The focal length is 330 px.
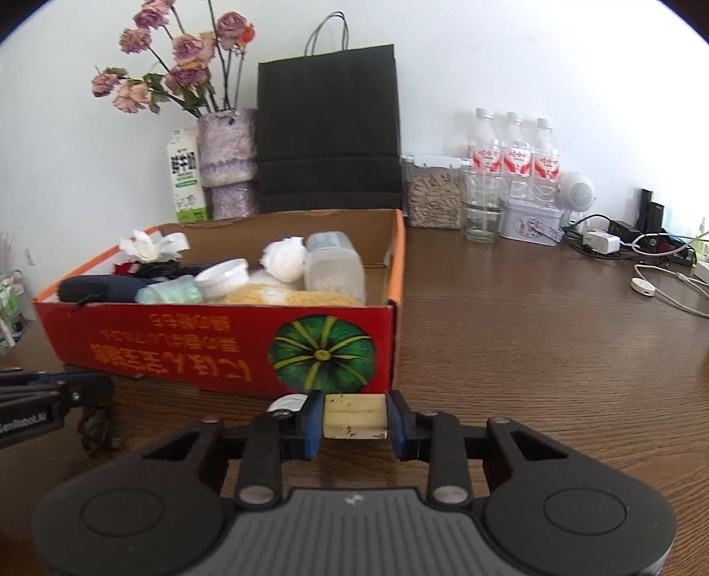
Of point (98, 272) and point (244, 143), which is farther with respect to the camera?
point (244, 143)

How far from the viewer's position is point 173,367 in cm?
19.7

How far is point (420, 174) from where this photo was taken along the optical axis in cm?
49.6

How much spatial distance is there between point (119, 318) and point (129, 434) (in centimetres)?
7.7

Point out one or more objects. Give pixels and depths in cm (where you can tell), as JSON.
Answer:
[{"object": "white bottle cap", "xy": [288, 403]}, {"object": "cream eraser block", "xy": [355, 417], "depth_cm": 12.1}, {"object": "red cardboard box", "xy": [177, 346], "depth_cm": 18.4}, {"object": "seed jar", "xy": [433, 193], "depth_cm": 50.9}]

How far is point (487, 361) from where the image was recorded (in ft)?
0.748

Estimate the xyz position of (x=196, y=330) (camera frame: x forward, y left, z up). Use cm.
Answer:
(17.5, 9.1, -0.6)

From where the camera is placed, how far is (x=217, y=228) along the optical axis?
380 mm

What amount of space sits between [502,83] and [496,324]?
51.7 centimetres

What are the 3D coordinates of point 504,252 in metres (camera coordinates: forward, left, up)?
(0.435, -0.216, 0.098)

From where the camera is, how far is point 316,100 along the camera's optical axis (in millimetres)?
465

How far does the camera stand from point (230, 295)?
0.211 m

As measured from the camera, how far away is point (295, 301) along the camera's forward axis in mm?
199

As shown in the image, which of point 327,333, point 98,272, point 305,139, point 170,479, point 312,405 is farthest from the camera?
point 305,139

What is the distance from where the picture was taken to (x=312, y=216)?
0.360 m

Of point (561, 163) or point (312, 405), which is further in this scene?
point (561, 163)

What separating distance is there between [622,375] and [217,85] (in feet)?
2.449

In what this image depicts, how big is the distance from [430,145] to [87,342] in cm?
62.4
